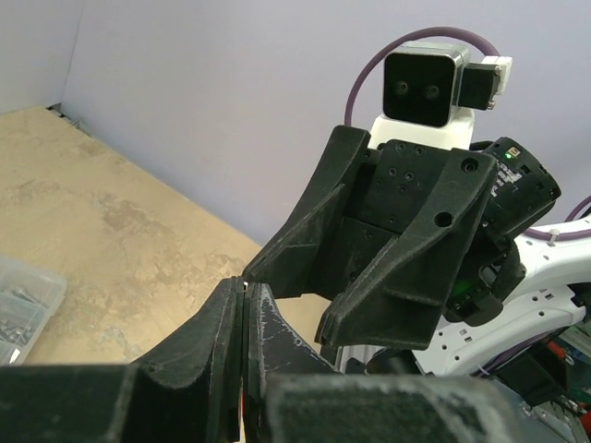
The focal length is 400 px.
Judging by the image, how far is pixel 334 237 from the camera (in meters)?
0.231

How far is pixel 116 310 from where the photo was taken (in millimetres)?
515

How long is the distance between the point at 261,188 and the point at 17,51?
0.490m

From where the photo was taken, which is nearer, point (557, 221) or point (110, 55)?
point (557, 221)

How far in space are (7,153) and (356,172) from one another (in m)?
0.645

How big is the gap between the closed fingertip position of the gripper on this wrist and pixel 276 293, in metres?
0.046

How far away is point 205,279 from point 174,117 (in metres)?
0.340

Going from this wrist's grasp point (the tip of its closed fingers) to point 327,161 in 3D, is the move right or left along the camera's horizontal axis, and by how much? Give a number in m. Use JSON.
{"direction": "right", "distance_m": 0.036}

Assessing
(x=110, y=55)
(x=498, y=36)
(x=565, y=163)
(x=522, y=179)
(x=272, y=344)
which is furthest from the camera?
(x=110, y=55)

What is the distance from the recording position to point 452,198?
7.51 inches

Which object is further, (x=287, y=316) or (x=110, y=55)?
(x=110, y=55)

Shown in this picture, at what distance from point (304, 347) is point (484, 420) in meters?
0.055

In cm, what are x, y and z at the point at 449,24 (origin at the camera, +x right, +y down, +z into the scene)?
(22.8, -29.4, 60.7)

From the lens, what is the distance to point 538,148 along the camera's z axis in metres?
0.649

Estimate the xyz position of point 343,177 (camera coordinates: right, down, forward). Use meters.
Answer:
(0.025, -0.024, 0.219)

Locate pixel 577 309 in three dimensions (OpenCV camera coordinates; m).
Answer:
(0.310, 0.097, 0.456)

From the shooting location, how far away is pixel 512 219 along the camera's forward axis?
0.892 ft

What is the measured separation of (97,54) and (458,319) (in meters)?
0.791

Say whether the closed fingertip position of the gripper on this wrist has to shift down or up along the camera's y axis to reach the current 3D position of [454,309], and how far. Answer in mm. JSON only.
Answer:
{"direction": "down", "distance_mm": 43}

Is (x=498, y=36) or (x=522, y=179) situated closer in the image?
(x=522, y=179)

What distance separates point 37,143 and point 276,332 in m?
0.759

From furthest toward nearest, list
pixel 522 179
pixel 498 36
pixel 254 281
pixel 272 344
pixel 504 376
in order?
pixel 504 376
pixel 498 36
pixel 522 179
pixel 254 281
pixel 272 344

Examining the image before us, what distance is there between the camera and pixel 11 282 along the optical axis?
422 mm

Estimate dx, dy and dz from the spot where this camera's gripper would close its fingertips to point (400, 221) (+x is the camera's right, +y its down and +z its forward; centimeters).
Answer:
(7.5, -2.6, 7.4)

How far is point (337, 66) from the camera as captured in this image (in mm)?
669

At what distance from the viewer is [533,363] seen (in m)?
0.830

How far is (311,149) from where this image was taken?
0.739 metres
